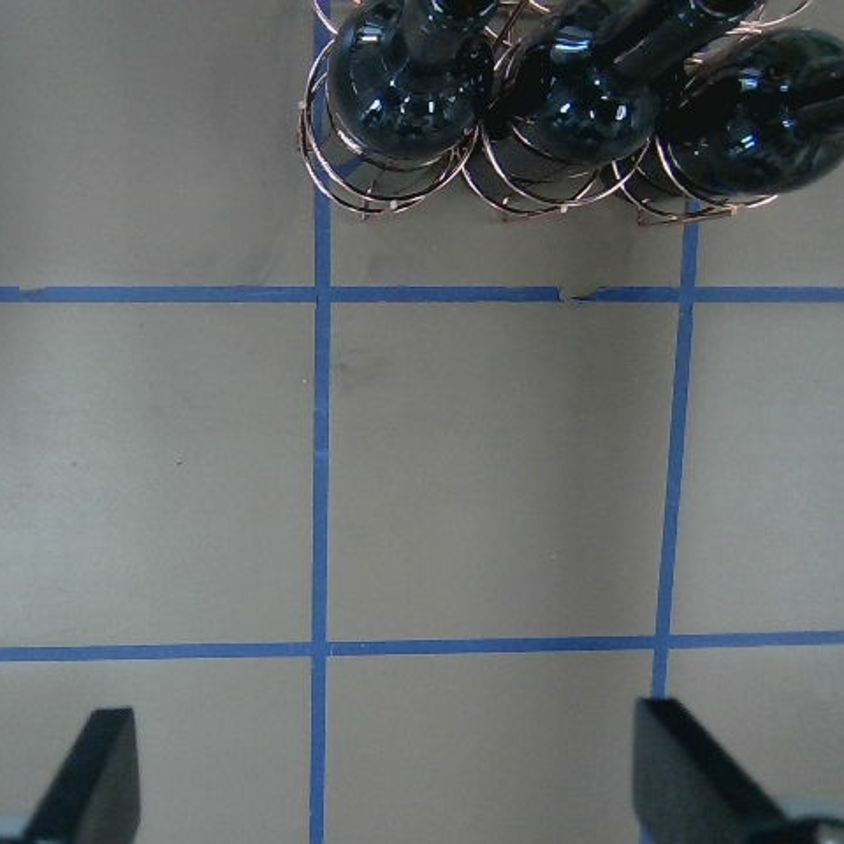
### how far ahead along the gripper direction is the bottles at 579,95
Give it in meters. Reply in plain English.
Along where the gripper points, the separation between its tips and the bottles at 579,95 is 0.197 meters.

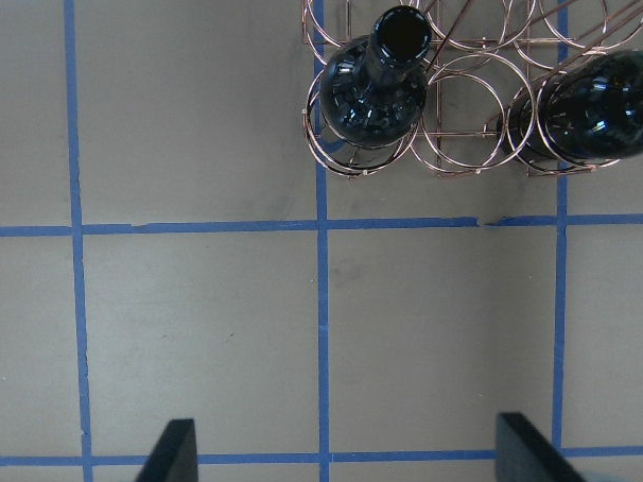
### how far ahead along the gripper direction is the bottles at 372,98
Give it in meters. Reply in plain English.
Along where the gripper points, the separation between its tips and the bottles at 372,98 is 0.151 meters.

